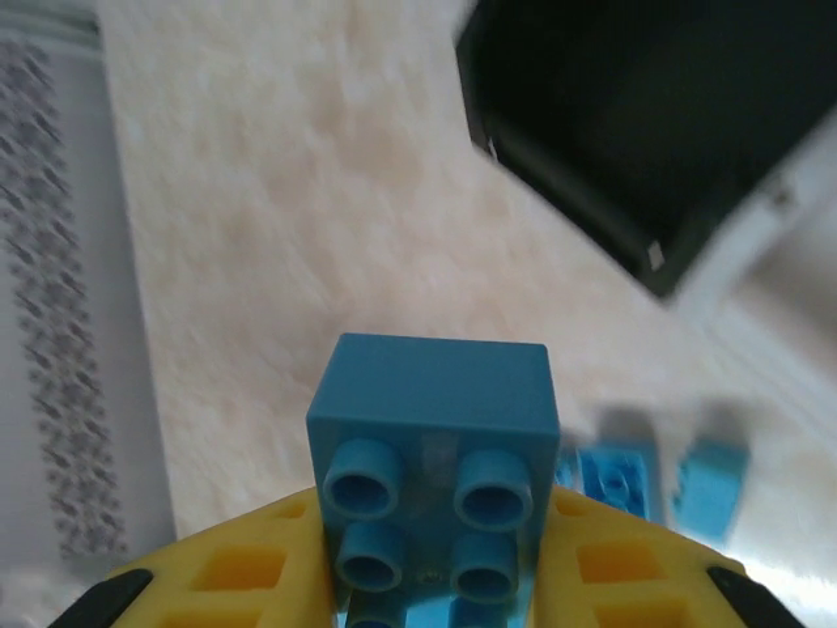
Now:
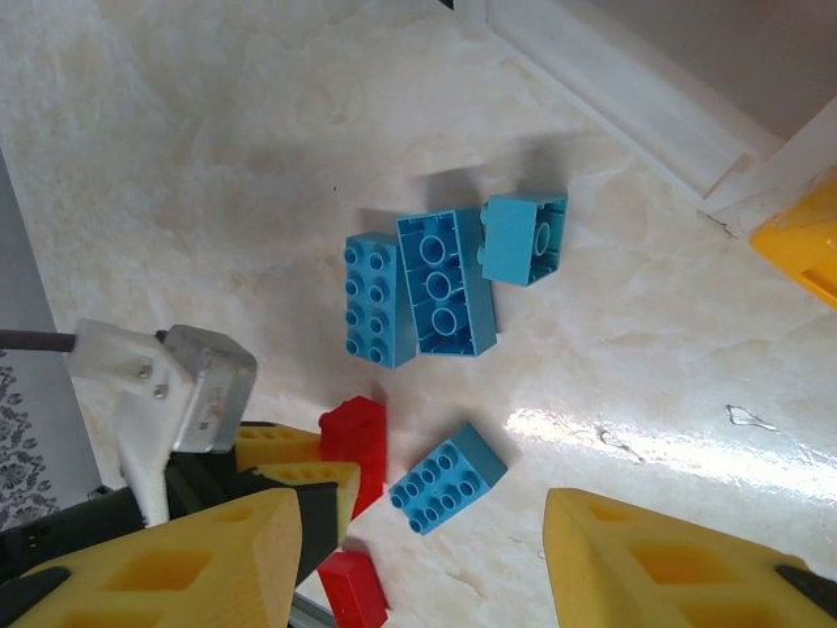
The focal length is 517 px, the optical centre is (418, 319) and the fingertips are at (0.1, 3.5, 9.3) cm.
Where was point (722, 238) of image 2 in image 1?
out of view
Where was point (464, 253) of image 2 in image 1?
[650, 492]
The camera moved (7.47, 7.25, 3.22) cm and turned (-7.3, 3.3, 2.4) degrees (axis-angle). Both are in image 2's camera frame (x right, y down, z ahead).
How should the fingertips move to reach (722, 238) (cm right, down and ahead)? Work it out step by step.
Match in image 1: out of view, so can't triangulate
Depth ≈ 17.7 cm
Right of the camera = (x - centre x) * depth / focal length = (722 - 418) * 17.7 / 517 = 10.4 cm
Down from the camera = (y - centre y) * depth / focal length = (238 - 319) * 17.7 / 517 = -2.8 cm
From the fingertips = (right, down, depth) - fingertips = (10.4, -2.8, 17.7) - (0.1, 3.5, 9.3) = (10.3, -6.3, 8.4) cm
Is that point where the fingertips would close? no
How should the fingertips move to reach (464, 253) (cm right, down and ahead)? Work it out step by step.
Match in image 1: (650, 492)
Lens distortion: small
Without the rotation = (650, 492) rotated by (7.3, -3.3, -2.4) degrees = (614, 410)
Disparity in y = 410 - 253 = 157 px
Pixels from centre = 410 - 319 = 91 px
Depth = (focal length * move down - pixels from centre * move ahead) / disparity = (517 * 7.25 - 91 * 3.22) / 157 = (3748.25 - 293.02) / 157 = 3455.23 / 157 = 22.0 cm
Right of the camera = (x - centre x) * depth / focal length = (464 - 418) * 22.0 / 517 = 2.0 cm
Down from the camera = (y - centre y) * depth / focal length = (253 - 319) * 22.0 / 517 = -2.8 cm
From the fingertips = (right, down, depth) - fingertips = (2.0, -2.8, 22.0) - (0.1, 3.5, 9.3) = (1.9, -6.3, 12.7) cm
Is that point where the fingertips would close? no
